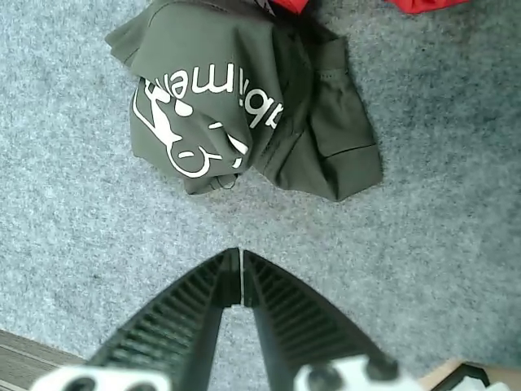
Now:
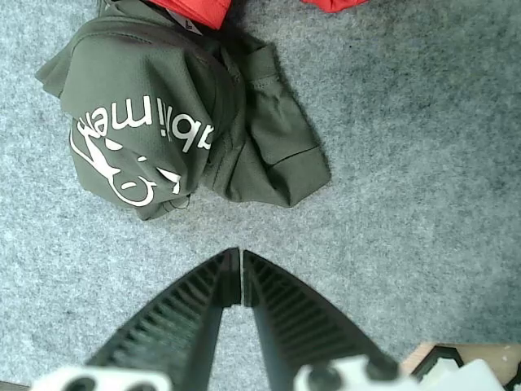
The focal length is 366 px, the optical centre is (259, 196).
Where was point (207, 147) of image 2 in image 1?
[274, 126]
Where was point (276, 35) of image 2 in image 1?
[349, 29]
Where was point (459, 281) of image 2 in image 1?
[498, 300]
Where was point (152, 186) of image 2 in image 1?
[210, 159]
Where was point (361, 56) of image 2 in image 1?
[432, 61]
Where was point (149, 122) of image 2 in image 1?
[230, 90]
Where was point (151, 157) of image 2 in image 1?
[227, 124]
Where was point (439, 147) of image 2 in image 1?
[498, 161]
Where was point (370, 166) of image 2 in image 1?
[424, 172]
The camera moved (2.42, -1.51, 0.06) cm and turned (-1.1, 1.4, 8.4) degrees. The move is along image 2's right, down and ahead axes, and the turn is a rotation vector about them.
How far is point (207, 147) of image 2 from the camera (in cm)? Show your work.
In image 1: (274, 126)
Lens distortion: small
Corrected for the turn = (274, 126) rotated by (1.1, -1.4, -8.4) degrees = (254, 118)
Disparity in x = 254 - 207 = 47 px
Pixels from centre = 254 - 259 = -5 px
Depth = (focal length · move right - pixels from centre · move ahead) / disparity = (366 · 2.42 - (-5) · 0.06) / 47 = (885.72 - (-0.3)) / 47 = 886.02 / 47 = 18.9 cm
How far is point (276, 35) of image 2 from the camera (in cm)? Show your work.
In image 1: (349, 29)
Lens distortion: small
Corrected for the turn = (349, 29) rotated by (1.1, -1.4, -8.4) degrees = (314, 10)
Disparity in x = 314 - 276 = 38 px
Pixels from centre = 314 - 259 = 55 px
Depth = (focal length · move right - pixels from centre · move ahead) / disparity = (366 · 2.42 - 55 · 0.06) / 38 = (885.72 - 3.3) / 38 = 882.42 / 38 = 23.2 cm
